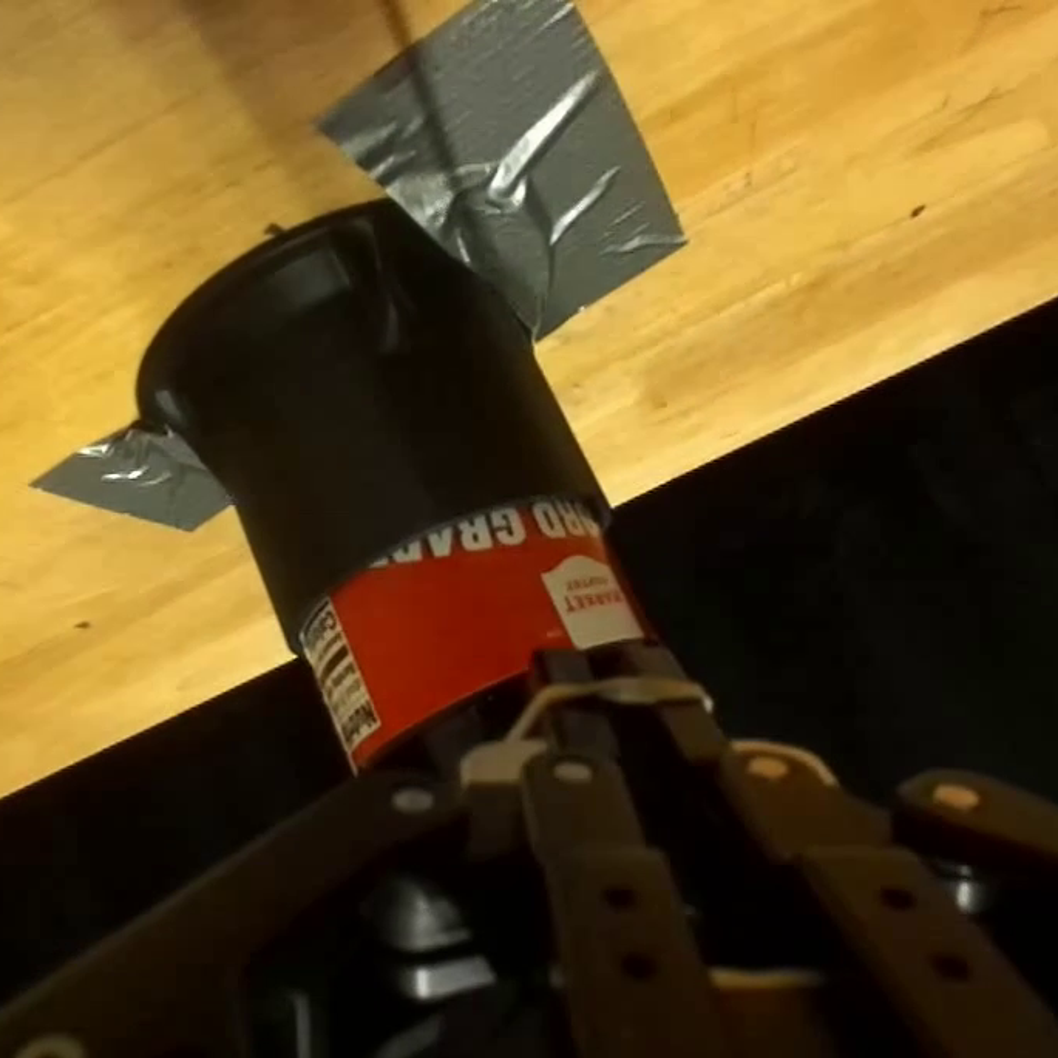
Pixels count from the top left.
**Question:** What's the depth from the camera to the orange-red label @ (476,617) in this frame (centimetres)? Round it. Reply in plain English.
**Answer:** The orange-red label @ (476,617) lies at roughly 23 centimetres from the camera.

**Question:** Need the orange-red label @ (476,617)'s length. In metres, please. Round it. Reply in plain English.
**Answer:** The length of the orange-red label @ (476,617) is about 0.07 metres.

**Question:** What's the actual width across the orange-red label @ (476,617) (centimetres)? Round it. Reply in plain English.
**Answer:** The true width of the orange-red label @ (476,617) is 3 centimetres.

